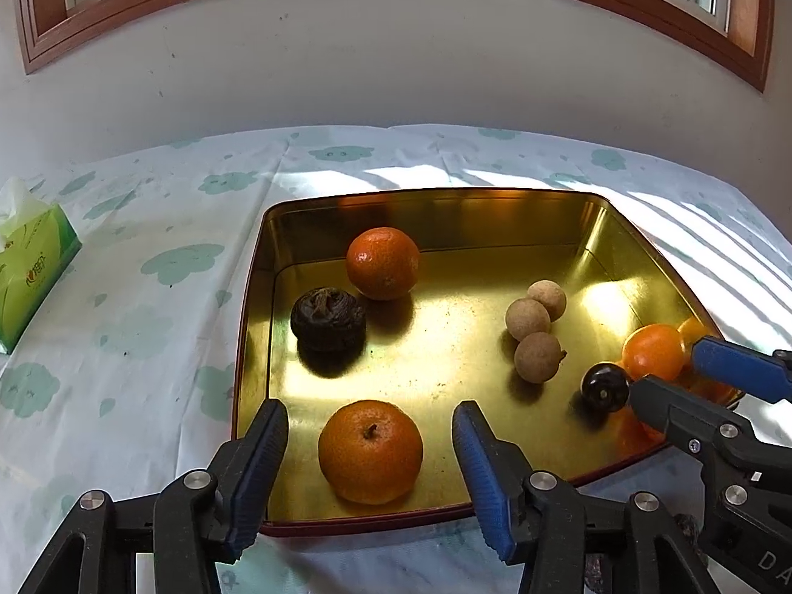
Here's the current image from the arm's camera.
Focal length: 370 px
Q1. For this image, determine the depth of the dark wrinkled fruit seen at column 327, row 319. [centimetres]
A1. 18.0 centimetres.

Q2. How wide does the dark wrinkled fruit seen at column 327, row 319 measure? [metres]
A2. 0.038 metres.

